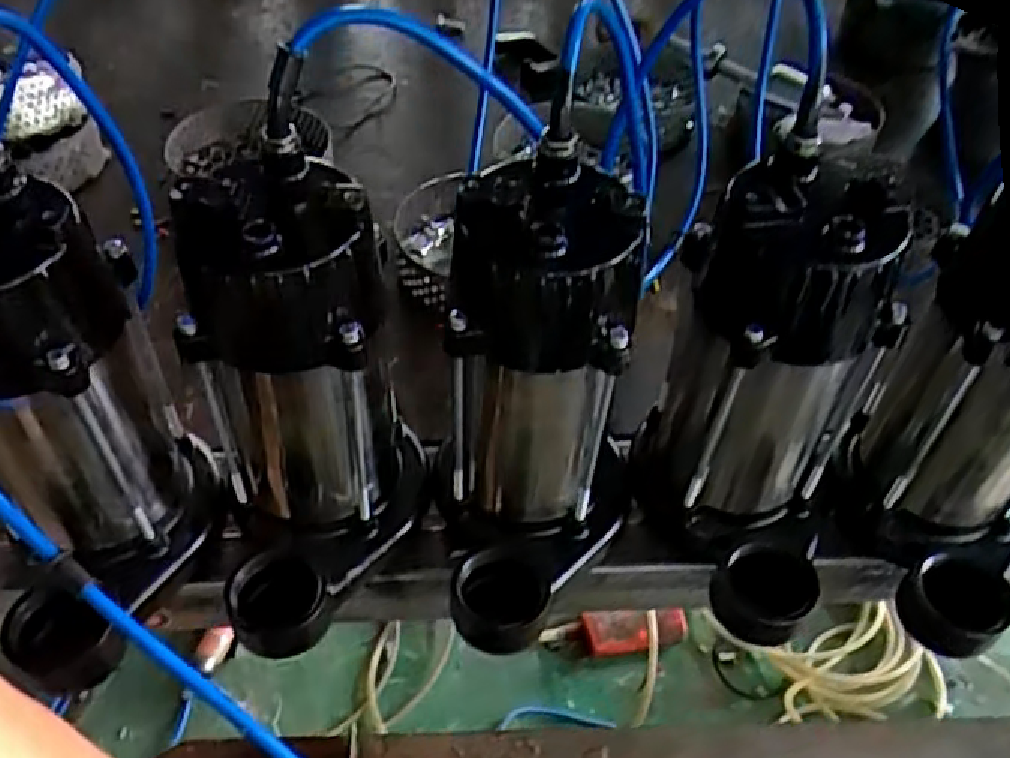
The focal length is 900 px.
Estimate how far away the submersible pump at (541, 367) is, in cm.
47.3
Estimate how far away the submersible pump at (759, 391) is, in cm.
48.1
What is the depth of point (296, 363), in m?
0.414
